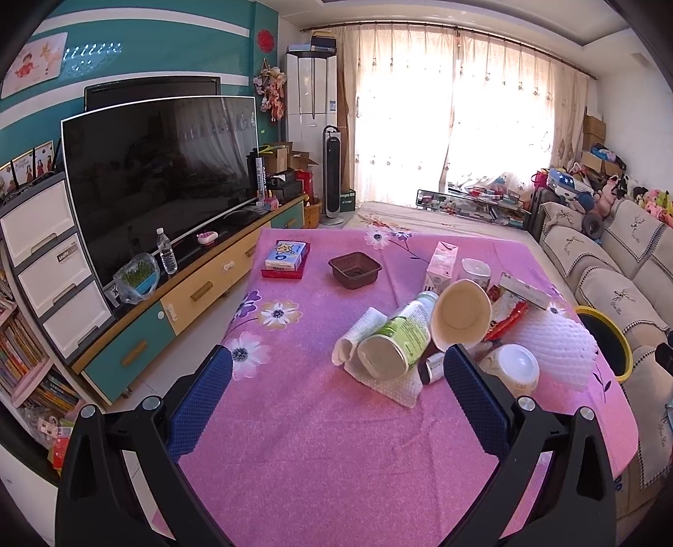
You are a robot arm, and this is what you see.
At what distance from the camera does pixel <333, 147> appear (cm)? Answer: 221.7 centimetres
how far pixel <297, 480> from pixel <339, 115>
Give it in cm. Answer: 292.4 centimetres
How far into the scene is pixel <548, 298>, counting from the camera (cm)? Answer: 23.6 centimetres
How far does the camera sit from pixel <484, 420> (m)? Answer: 0.066 metres
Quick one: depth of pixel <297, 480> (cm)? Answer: 17.2 centimetres
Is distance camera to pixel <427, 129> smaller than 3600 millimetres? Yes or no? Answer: Yes
